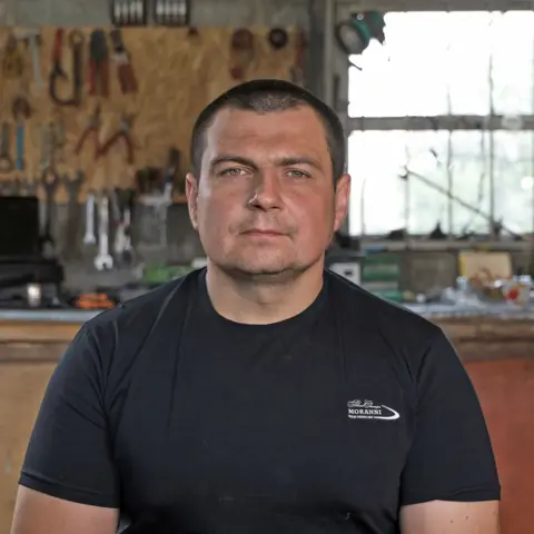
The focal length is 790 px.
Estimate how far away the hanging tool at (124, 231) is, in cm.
339.6
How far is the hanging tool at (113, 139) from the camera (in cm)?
336.9
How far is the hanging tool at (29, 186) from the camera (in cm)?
336.5
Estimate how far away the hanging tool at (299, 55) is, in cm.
340.6
